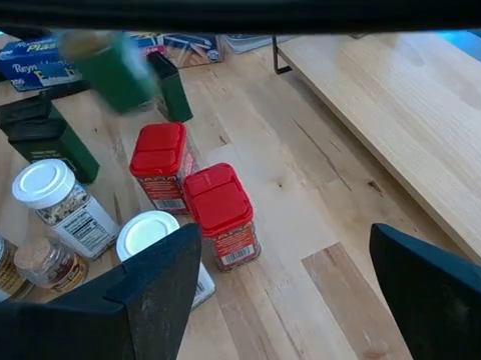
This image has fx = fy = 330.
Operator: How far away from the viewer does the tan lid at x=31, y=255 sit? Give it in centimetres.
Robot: The distance from the camera to the tan lid at x=31, y=255 is 27.7 centimetres.
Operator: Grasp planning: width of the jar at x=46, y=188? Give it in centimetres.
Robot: The real width of the jar at x=46, y=188 is roughly 4.2 centimetres.
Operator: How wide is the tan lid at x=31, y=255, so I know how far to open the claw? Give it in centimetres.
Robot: The tan lid at x=31, y=255 is approximately 2.9 centimetres in width.
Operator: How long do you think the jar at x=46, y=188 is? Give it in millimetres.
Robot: The longest side of the jar at x=46, y=188 is approximately 106 millimetres.
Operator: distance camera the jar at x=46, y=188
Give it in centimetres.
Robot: Relative to the camera, the jar at x=46, y=188 sits at a depth of 25.8 centimetres.
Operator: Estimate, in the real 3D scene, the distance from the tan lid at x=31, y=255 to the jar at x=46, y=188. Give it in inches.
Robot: The straight-line distance between the tan lid at x=31, y=255 and the jar at x=46, y=188 is 2.6 inches.
